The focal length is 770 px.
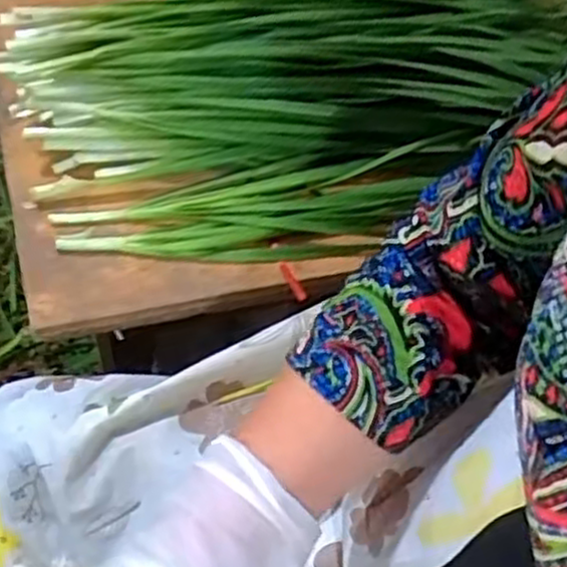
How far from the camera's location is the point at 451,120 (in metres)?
0.579

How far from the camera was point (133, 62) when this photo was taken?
518 mm

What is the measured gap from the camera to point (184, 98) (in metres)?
0.532

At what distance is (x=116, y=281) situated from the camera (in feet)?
1.686

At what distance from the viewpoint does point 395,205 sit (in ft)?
1.842

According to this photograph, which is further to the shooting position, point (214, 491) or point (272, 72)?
point (272, 72)

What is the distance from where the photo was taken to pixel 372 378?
0.332 meters

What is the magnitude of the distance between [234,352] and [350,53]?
23.3 centimetres

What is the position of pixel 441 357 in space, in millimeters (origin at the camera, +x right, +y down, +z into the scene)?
(68, 32, 337)

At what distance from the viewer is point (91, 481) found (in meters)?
0.470

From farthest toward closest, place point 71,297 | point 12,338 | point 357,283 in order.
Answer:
point 12,338, point 71,297, point 357,283

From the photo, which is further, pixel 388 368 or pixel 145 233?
pixel 145 233

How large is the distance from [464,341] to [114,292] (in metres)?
0.257

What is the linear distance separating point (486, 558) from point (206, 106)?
0.348 metres

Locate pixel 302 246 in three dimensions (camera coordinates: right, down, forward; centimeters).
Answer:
(1.3, -2.6, 54.7)

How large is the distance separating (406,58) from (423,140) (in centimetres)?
6.0

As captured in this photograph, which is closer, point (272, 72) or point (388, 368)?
point (388, 368)

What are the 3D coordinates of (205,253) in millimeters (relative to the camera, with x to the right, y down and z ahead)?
(-54, -20, 529)

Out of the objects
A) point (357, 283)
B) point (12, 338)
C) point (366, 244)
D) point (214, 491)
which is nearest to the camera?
point (214, 491)

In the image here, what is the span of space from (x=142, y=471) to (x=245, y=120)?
248mm

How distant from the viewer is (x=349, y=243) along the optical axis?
1.814ft

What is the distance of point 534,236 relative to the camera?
300 mm

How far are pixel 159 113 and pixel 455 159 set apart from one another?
215mm
